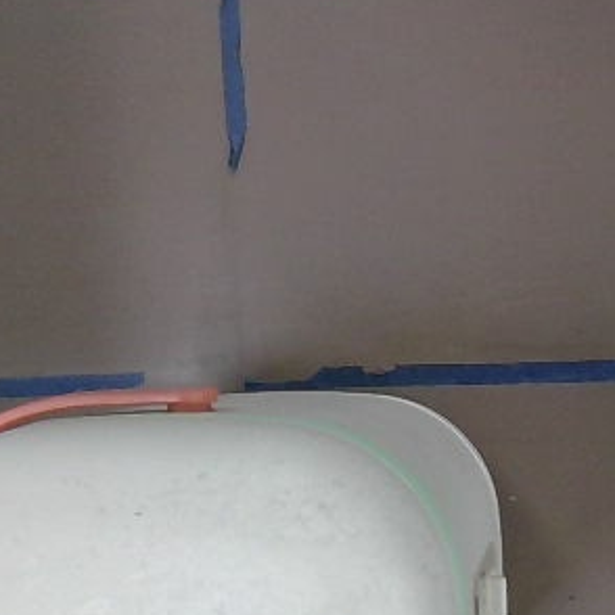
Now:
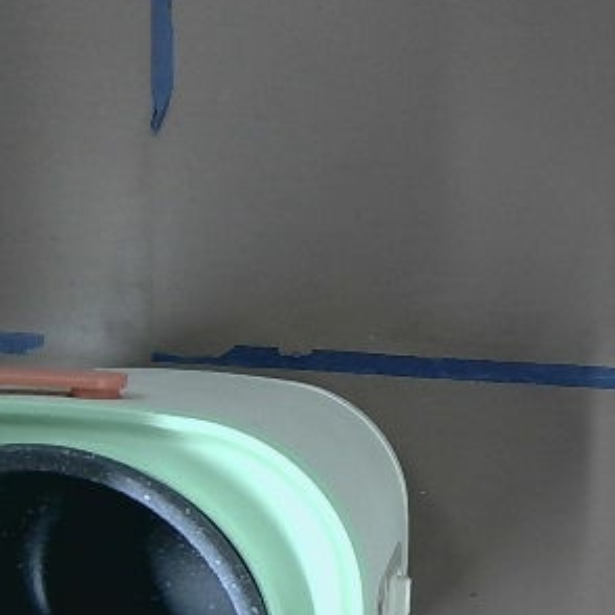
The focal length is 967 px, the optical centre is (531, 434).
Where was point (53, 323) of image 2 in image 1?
[151, 360]
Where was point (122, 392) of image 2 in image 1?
[214, 405]
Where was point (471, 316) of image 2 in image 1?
[546, 320]
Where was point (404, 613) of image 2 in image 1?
[502, 614]
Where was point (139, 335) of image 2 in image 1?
[231, 366]
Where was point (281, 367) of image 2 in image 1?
[366, 384]
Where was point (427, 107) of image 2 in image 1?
[488, 119]
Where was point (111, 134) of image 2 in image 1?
[193, 178]
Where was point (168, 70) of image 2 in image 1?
[241, 111]
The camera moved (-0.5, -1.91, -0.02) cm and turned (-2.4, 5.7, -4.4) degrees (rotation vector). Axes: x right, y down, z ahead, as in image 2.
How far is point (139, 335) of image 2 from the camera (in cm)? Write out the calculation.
In image 1: (231, 366)
Lens distortion: small
Without the rotation = (231, 366) rotated by (2.4, -5.7, 4.4) degrees = (128, 294)
Parallax in y = 294 - 335 = -41 px
Pixels from centre = 294 - 434 = -140 px
Depth = (focal length * move down - pixels from centre * move ahead) / parallax = (967 * (-1.91) - (-140) * (-0.02)) / (-41) = (-1846.97 - 2.8) / (-41) = -1849.77 / (-41) = 45.1 cm
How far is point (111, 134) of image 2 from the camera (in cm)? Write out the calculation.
In image 1: (193, 178)
Lens distortion: small
Without the rotation = (193, 178) rotated by (2.4, -5.7, 4.4) degrees = (99, 92)
Parallax in y = 92 - 134 = -42 px
Pixels from centre = 92 - 434 = -342 px
Depth = (focal length * move down - pixels from centre * move ahead) / parallax = (967 * (-1.91) - (-342) * (-0.02)) / (-42) = (-1846.97 - 6.84) / (-42) = -1853.81 / (-42) = 44.1 cm
